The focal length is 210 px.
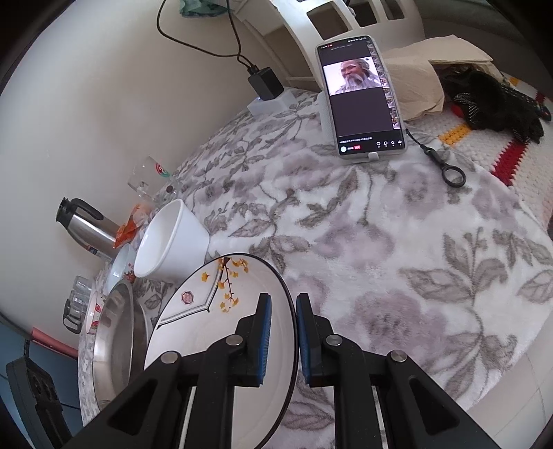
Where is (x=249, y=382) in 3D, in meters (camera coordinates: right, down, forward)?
(-0.012, 0.051, 0.066)

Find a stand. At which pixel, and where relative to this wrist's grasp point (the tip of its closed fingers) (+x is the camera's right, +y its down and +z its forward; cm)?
[373, 156], offset (9.0, -12.2, 5.2)

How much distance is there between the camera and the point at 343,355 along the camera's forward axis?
68 millimetres

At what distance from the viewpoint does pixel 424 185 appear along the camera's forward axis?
15.0 centimetres

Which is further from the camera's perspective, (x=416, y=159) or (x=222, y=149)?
(x=222, y=149)

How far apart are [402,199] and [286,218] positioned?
115 millimetres

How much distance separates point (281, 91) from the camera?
35.3cm

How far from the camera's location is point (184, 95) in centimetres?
44.3

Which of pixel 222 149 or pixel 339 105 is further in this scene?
pixel 222 149

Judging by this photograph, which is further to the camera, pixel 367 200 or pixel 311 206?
pixel 311 206

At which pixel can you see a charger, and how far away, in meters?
(266, 86), 0.329 meters

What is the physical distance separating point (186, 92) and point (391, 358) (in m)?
0.673

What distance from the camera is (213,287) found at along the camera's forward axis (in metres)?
0.195

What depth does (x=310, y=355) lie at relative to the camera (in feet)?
0.238

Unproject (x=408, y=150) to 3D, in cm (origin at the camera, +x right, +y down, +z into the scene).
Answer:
(13.0, -9.5, 17.2)

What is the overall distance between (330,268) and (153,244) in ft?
0.839

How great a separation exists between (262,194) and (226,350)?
0.686ft

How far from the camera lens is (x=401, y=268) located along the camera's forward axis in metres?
0.134

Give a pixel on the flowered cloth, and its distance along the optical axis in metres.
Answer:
[380, 241], 0.152 metres

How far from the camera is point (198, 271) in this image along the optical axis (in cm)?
20.1

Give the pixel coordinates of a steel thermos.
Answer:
(86, 225)
